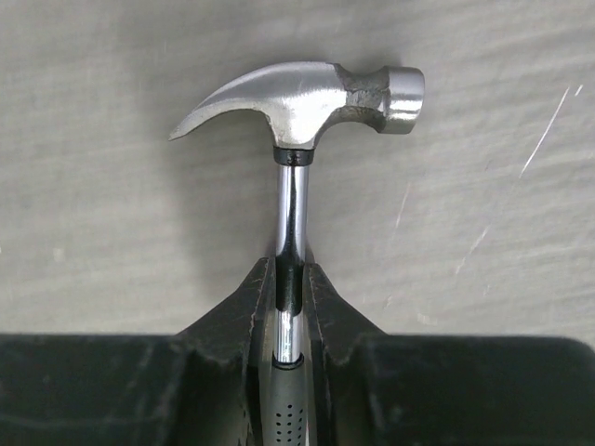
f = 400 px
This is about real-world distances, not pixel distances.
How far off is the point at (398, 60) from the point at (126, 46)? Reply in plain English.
Looks like 8.5 centimeters.
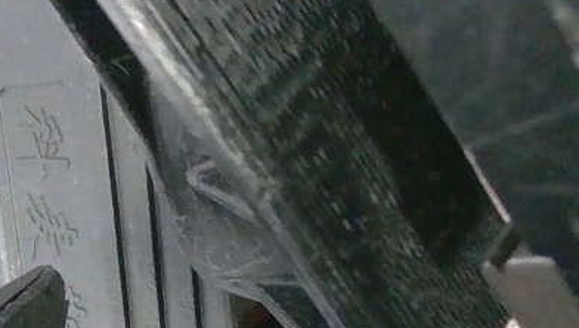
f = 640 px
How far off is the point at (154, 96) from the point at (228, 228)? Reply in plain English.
Looks like 2.4 centimeters.
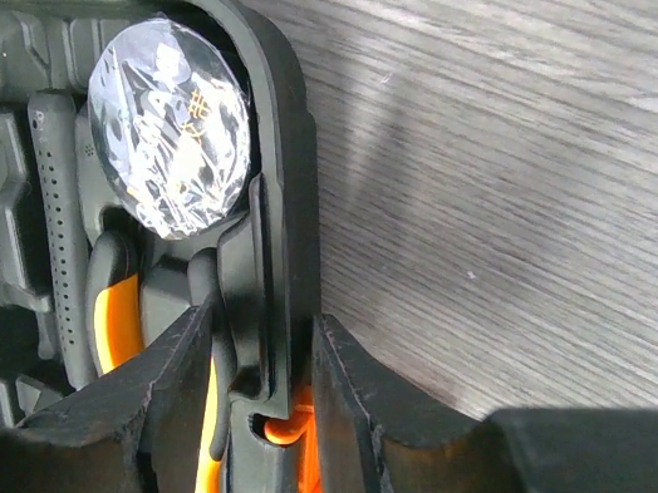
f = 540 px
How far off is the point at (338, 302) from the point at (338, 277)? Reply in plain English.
Looks like 0.8 centimeters.
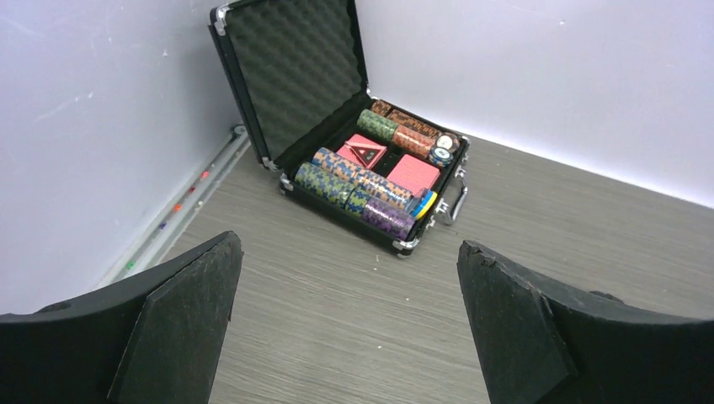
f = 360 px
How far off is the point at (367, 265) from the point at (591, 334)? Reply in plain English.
Looks like 41.1 centimeters.
